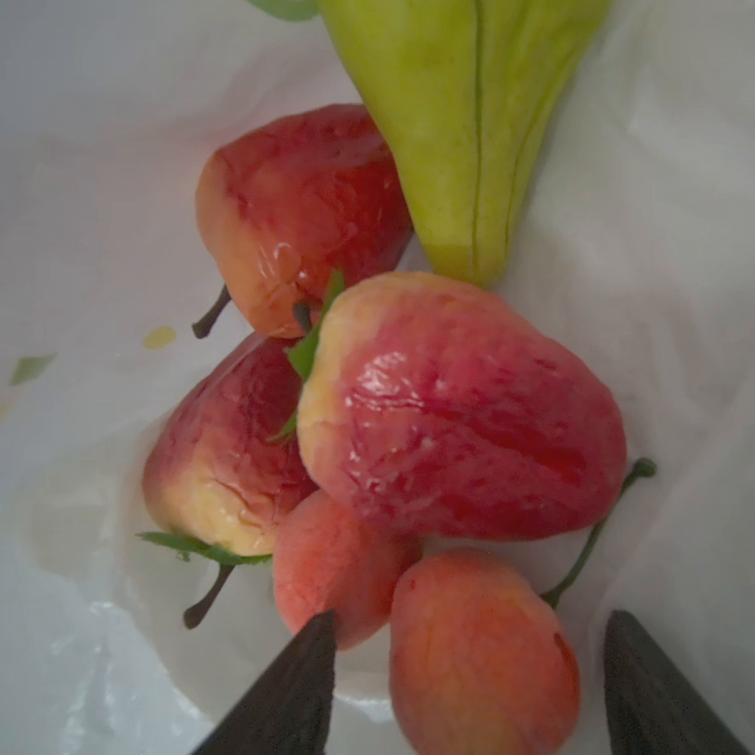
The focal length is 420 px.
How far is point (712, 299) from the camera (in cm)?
9.3
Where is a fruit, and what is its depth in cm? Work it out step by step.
Pixel: (482, 662)
Edges: (391, 651), (572, 651)
Size in the image = 572 - 391 = 181 px
True size: about 3.4 cm
Depth = focal length * true size / size in the image = 420 * 3.4 / 181 = 7.9 cm
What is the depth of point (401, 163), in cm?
9.5
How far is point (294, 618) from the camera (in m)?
0.092
